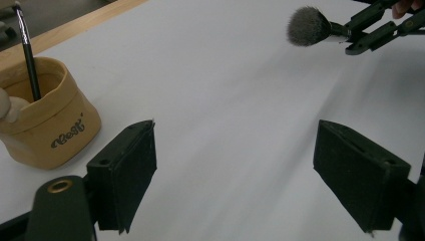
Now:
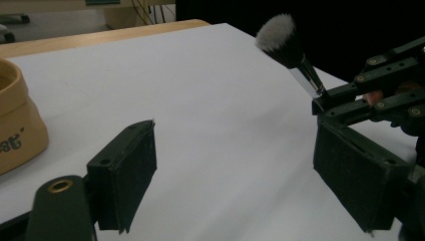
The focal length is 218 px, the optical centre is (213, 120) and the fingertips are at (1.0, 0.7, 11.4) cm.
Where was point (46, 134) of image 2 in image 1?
[97, 114]
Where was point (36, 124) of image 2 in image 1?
[89, 107]
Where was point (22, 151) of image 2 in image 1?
[86, 132]
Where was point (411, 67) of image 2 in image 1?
out of view
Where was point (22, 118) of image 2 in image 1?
[79, 106]
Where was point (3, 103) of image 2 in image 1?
[64, 96]
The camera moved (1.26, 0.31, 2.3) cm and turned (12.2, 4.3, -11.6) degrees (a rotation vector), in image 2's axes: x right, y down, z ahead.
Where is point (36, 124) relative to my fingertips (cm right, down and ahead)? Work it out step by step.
In image 1: (89, 107)
Lens distortion: small
With the camera's turn undone = (89, 107) rotated by (-12.2, -4.3, 11.6) degrees = (67, 126)
Shift in x = 67 - 36 = 31 px
Pixels from centre = 67 - 213 = -146 px
Depth = (focal length * move right - pixels from centre * move ahead) / shift = (218 * 1.26 - (-146) * 2.3) / 31 = (274.68 - (-335.8)) / 31 = 610.48 / 31 = 19.7 cm
Right of the camera = (x - centre x) * depth / focal length = (36 - 213) * 19.7 / 218 = -16.0 cm
Down from the camera = (y - centre y) * depth / focal length = (124 - 120) * 19.7 / 218 = 0.4 cm
Offset = (right, down, depth) - fingertips = (-16.0, 0.4, 19.7) - (1.0, 0.7, 11.4) = (-17.0, -0.3, 8.3) cm
Would the fingertips close on that exact spot? no
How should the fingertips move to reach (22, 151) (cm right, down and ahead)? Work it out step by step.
In image 1: (86, 132)
Lens distortion: small
With the camera's turn undone = (86, 132) rotated by (-12.2, -4.3, 11.6) degrees = (55, 151)
Shift in x = 55 - 22 = 33 px
Pixels from centre = 55 - 213 = -158 px
Depth = (focal length * move right - pixels from centre * move ahead) / shift = (218 * 1.26 - (-158) * 2.3) / 33 = (274.68 - (-363.4)) / 33 = 638.08 / 33 = 19.3 cm
Right of the camera = (x - centre x) * depth / focal length = (22 - 213) * 19.3 / 218 = -16.9 cm
Down from the camera = (y - centre y) * depth / focal length = (151 - 120) * 19.3 / 218 = 2.7 cm
Offset = (right, down, depth) - fingertips = (-16.9, 2.7, 19.3) - (1.0, 0.7, 11.4) = (-17.9, 2.0, 7.9) cm
Would the fingertips close on that exact spot? no
